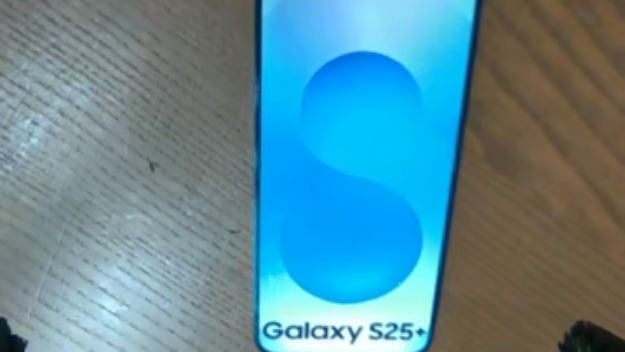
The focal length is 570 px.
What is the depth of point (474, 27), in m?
0.193
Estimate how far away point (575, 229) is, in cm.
23.4
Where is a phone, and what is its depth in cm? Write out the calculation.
Location: (364, 61)
Endpoints: (257, 159), (457, 165)
Apparent size = √((457 − 257)² + (165 − 159)²) = 200 px
Real size ≈ 7.4 cm
Distance from the camera = focal length × real size / apparent size = 570 × 7.4 / 200 = 21.1 cm
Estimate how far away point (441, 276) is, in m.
0.229
